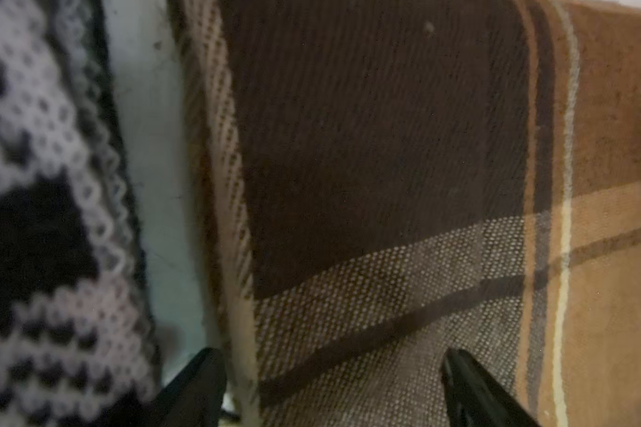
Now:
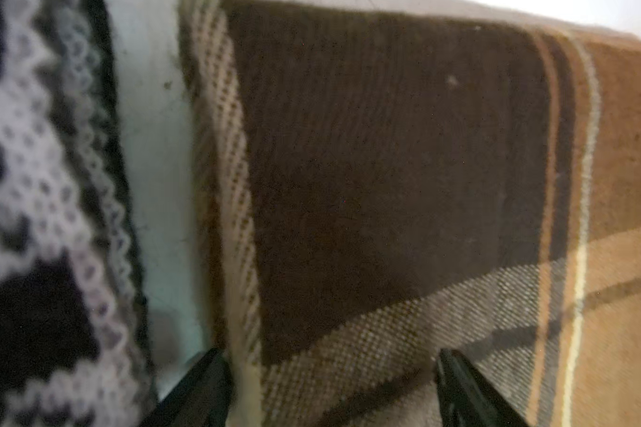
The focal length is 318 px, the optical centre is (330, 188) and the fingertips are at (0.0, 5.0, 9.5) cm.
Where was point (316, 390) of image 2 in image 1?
[308, 327]
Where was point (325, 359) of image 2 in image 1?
[316, 298]
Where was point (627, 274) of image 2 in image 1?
[613, 230]
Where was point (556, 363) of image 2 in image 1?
[544, 313]
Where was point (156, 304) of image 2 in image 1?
[154, 259]
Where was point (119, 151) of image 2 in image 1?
[112, 106]
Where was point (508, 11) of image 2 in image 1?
out of view
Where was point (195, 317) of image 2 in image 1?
[192, 274]
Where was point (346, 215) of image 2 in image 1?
[331, 156]
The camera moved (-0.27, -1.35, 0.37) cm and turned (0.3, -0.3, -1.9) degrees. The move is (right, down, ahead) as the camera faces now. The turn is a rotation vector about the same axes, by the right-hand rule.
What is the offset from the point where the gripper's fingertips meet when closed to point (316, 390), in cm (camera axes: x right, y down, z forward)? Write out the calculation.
In image 1: (308, 327)
Lens distortion: small
Without the rotation = (308, 327) rotated by (-0.3, 0.3, 1.9) degrees = (305, 328)
Disparity in y = 328 − 390 = -62 px
Pixels from centre = 328 − 188 = 140 px
Depth = (focal length × move down − pixels from centre × move ahead) / disparity = (318 × (-1.35) − 140 × 0.37) / (-62) = (-429.3 − 51.8) / (-62) = -481.1 / (-62) = 7.8 cm
Right of the camera ≈ -0.3 cm
Down from the camera ≈ 4.6 cm
Offset = (right, down, depth) − fingertips = (-0.3, 4.6, 7.8) − (0.0, 5.0, 9.5) = (-0.3, -0.4, -1.7) cm
Between the fingers? maybe
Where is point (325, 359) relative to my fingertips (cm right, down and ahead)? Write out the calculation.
In image 1: (316, 298)
Lens distortion: small
Without the rotation = (316, 298) rotated by (-0.3, 0.3, 1.9) degrees = (314, 299)
Disparity in y = 299 − 359 = -60 px
Pixels from centre = 299 − 188 = 111 px
Depth = (focal length × move down − pixels from centre × move ahead) / disparity = (318 × (-1.35) − 111 × 0.37) / (-60) = (-429.3 − 41.07) / (-60) = -470.37 / (-60) = 7.8 cm
Right of the camera ≈ -0.1 cm
Down from the camera ≈ 3.9 cm
Offset = (right, down, depth) − fingertips = (-0.1, 3.9, 7.8) − (0.0, 5.0, 9.5) = (-0.1, -1.1, -1.7) cm
Between the fingers? maybe
